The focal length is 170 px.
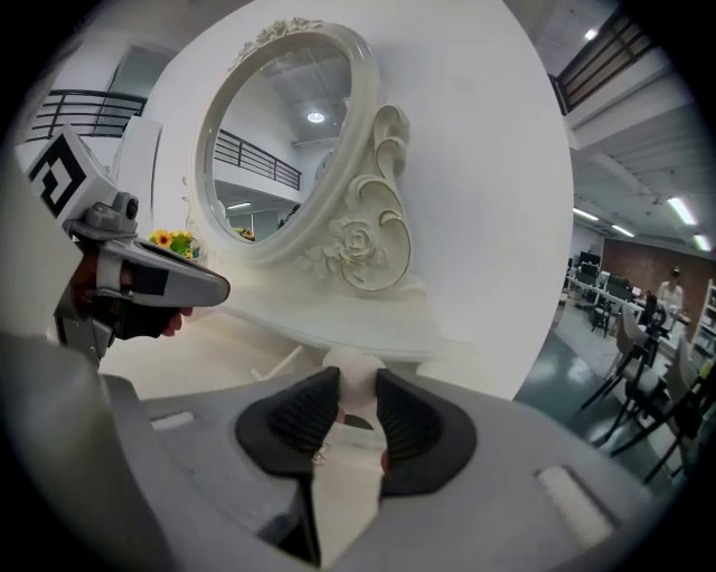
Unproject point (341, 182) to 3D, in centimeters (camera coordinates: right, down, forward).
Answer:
(-2.7, -16.1, 23.5)

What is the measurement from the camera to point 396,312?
24.6 cm

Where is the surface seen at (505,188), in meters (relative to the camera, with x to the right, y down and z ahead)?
(0.236, -0.161, 0.200)

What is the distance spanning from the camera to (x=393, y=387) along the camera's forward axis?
8.7 cm

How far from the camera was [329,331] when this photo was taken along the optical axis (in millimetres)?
189

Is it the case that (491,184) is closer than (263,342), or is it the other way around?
(491,184)

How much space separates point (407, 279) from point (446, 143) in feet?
0.75

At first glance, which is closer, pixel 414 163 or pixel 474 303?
pixel 414 163

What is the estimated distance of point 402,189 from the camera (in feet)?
0.76

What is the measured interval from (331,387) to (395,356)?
0.08 meters

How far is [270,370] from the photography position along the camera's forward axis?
0.767 feet

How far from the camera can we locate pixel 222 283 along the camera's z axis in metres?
0.12

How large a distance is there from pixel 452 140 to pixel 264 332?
501 millimetres

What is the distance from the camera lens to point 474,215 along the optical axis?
0.729 ft

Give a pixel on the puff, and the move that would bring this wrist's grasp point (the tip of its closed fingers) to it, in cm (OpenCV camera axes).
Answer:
(359, 379), offset (0.7, 0.9, -0.2)

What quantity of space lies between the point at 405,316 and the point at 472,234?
169 mm

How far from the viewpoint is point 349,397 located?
0.10 meters

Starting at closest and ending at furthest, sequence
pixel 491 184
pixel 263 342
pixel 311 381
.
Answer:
1. pixel 311 381
2. pixel 491 184
3. pixel 263 342
